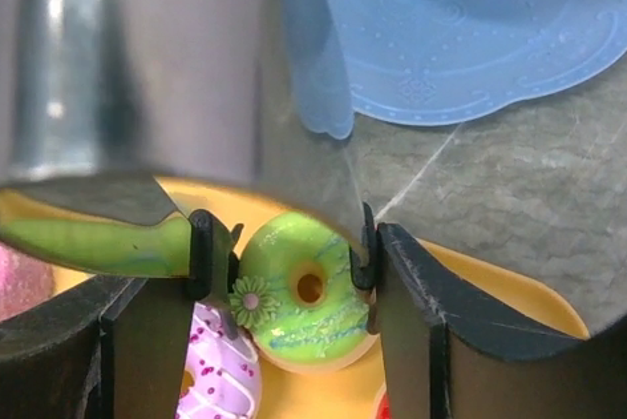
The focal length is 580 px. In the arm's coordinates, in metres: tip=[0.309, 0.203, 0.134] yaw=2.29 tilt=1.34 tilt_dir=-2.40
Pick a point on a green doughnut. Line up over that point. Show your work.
Green doughnut: pixel (311, 333)
Spot straight below the gripper: (289, 236)
Gap right in the image ≈ 0.005 m
Gap up in the image ≈ -0.024 m
Image right, in the arm's axes = (cos(yaw), sin(yaw)) = (cos(2.29), sin(2.29)) = (-0.659, 0.752)
Image up, in the arm's axes = (-sin(yaw), cos(yaw)) = (-0.752, -0.659)
Move = gap right × image right + gap up × image up = 0.005 × (-0.659, 0.752) + (-0.024) × (-0.752, -0.659) = (0.015, 0.020) m
Target = tip + move = (0.309, 0.203) + (0.015, 0.020) = (0.324, 0.223) m
Length of the move = √(0.015² + 0.020²) = 0.025 m
Lined up to begin with (within 0.02 m)? 0.025 ≥ 0.02, so no
